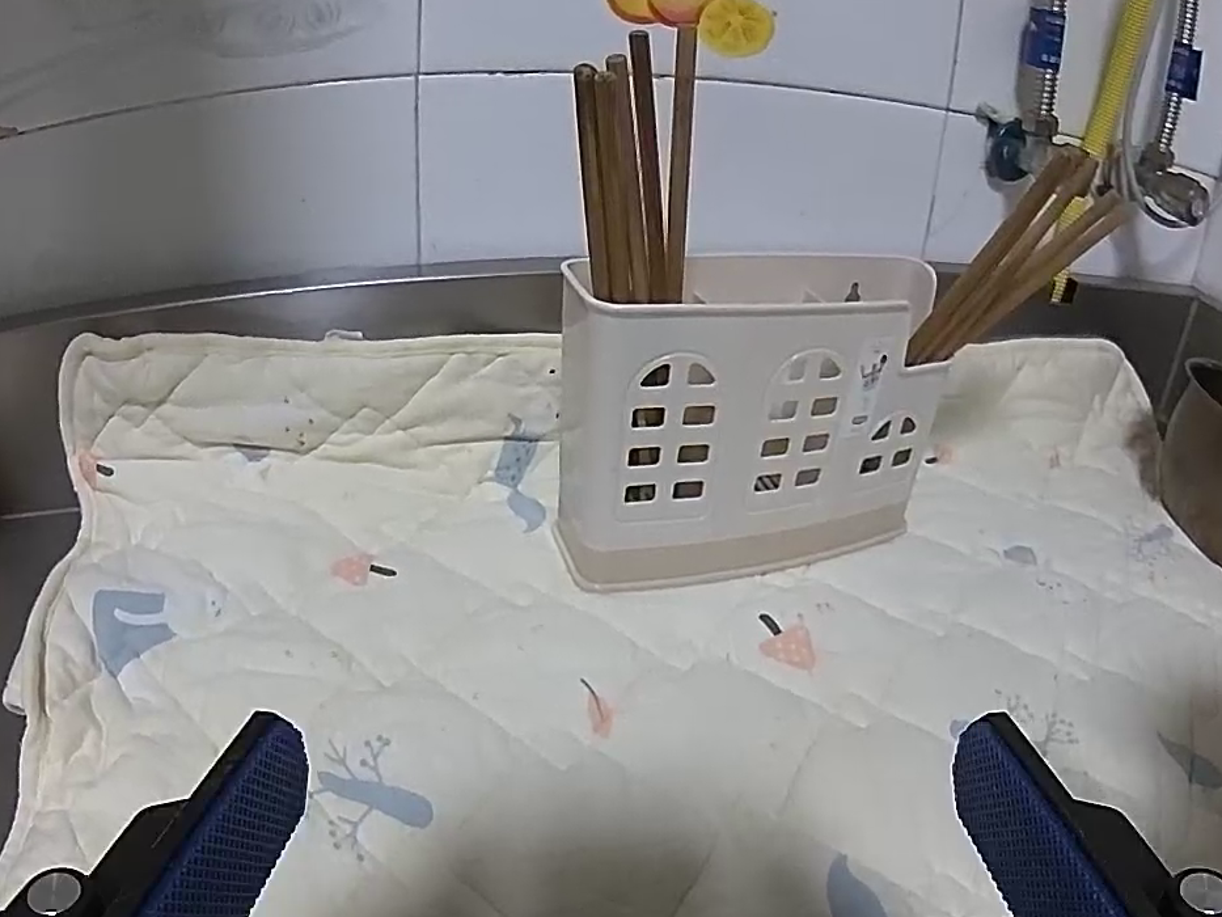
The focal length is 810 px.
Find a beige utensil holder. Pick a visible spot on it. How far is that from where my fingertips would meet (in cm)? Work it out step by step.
Where the fingertips would meet: pixel (628, 703), depth: about 13.1 cm
Beige utensil holder: pixel (741, 430), depth: about 35.2 cm
Ahead = object depth - fingertip depth = 35.2 - 13.1 = 22.1 cm
Right of the fingertips: about 4.9 cm
Down from the fingertips: about -6.2 cm
Straight-line distance = sqrt(ahead^2 + right^2 + down^2) = sqrt(22.1^2 + 4.9^2 + (-6.2)^2) = 23.5 cm
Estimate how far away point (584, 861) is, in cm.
25.8
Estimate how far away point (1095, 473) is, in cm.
51.3
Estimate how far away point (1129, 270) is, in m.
0.568
